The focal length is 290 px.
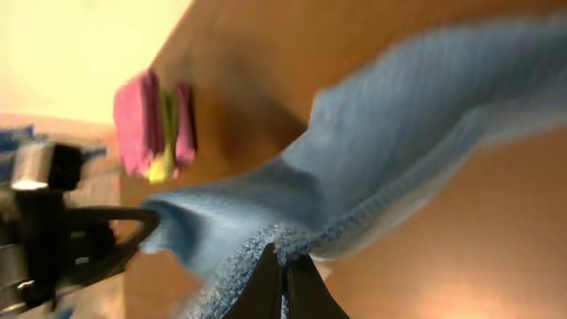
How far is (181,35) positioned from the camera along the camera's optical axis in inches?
22.13

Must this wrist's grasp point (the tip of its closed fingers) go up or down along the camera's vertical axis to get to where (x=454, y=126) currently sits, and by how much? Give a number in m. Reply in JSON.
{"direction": "up", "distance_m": 0.057}

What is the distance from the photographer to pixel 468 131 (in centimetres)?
19.3

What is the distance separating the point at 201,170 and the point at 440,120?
0.376 meters

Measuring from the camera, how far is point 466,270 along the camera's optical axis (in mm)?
196

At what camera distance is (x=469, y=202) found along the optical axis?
7.72 inches

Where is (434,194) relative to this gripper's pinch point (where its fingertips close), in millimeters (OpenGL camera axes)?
(114, 8, -117)

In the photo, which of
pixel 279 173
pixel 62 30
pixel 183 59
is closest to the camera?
pixel 279 173

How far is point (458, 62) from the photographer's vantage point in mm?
196

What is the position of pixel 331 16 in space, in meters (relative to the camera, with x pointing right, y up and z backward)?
(0.051, 0.143, -0.289)

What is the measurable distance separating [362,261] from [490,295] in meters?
0.094

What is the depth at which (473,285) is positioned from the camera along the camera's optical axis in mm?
193

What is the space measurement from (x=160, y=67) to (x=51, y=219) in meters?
0.497

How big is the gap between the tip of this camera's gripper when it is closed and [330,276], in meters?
0.208

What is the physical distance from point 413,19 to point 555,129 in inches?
4.93

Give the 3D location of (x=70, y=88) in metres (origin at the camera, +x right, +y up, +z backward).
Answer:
(-0.591, 0.197, -0.800)

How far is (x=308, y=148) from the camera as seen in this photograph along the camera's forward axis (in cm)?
28.3

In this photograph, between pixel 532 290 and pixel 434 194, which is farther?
pixel 434 194

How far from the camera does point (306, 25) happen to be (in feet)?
1.029

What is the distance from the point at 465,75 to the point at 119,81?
86.6cm

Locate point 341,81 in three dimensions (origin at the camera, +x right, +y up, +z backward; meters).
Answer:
(0.059, 0.075, -0.278)

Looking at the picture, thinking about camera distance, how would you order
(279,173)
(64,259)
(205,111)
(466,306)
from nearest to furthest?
(466,306) → (64,259) → (279,173) → (205,111)

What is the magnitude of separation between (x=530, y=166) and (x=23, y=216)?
34.6 centimetres

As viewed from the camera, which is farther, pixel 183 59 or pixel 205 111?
pixel 183 59

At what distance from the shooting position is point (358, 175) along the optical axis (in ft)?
0.806

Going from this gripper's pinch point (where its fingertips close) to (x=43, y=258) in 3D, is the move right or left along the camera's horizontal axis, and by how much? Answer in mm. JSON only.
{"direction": "left", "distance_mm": 176}

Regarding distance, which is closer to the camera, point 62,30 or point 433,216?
point 433,216
